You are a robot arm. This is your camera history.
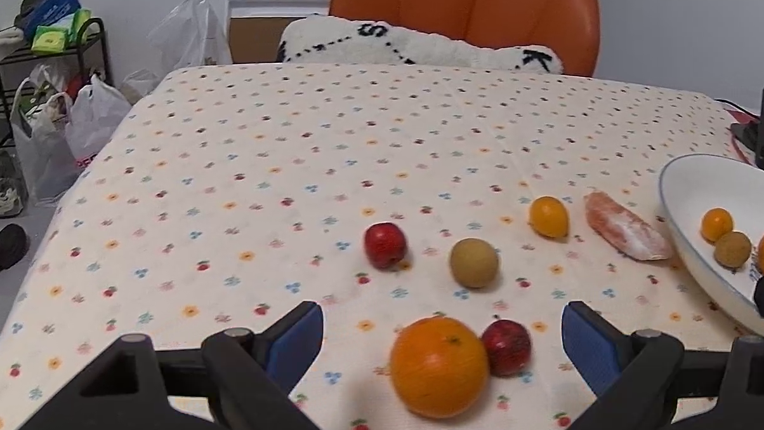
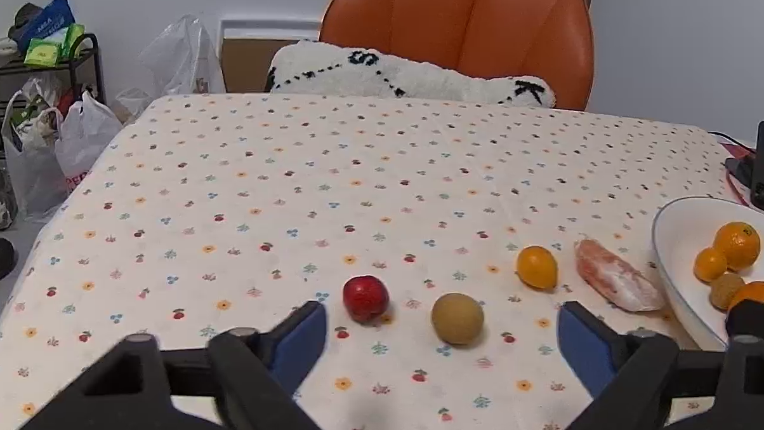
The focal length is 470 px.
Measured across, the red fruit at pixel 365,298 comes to 0.9 inches.
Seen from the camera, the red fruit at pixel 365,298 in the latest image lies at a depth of 9.1 inches.
